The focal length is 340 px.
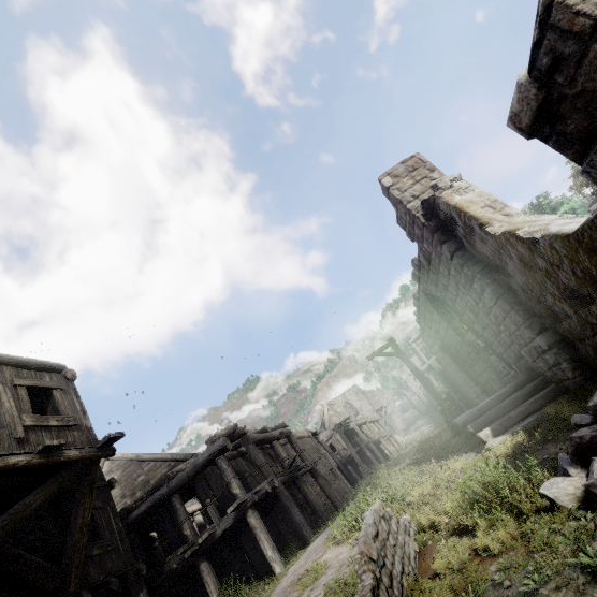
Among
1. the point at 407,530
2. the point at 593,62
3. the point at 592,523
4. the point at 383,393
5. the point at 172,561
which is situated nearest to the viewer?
the point at 593,62

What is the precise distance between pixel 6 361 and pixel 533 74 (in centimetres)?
1198

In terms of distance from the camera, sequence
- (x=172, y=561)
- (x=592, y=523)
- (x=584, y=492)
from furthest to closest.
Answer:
1. (x=172, y=561)
2. (x=584, y=492)
3. (x=592, y=523)

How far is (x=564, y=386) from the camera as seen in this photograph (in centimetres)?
739

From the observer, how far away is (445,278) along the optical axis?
1063 centimetres

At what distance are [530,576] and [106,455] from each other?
9.84 metres

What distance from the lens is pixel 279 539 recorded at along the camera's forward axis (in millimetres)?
14776

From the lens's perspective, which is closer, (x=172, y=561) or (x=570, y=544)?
(x=570, y=544)

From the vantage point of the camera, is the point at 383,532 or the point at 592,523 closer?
the point at 592,523

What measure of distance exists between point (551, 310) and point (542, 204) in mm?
32903

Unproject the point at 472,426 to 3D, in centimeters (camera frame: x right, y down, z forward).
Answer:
(462, 340, 883)

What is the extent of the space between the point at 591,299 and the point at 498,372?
7.72 meters

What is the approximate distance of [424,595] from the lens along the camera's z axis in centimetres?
366

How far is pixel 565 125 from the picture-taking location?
142 inches

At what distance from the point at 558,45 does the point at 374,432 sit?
124 ft

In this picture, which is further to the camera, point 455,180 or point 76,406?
point 76,406

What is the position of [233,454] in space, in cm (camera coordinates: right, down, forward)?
(-323, 790, 1703)

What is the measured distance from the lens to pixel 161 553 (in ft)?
40.2

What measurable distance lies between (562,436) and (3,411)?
11.5 m

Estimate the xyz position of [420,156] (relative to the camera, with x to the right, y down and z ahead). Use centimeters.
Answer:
(331, -381, 938)

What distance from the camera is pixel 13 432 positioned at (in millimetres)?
7757

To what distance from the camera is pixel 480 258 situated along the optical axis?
7745 mm

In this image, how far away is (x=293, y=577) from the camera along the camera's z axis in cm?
823
